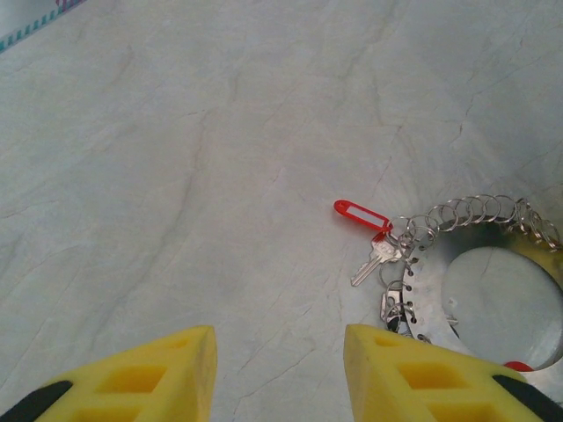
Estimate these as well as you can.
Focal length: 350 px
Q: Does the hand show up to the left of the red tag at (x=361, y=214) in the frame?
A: yes
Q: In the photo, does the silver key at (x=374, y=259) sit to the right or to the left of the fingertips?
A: right
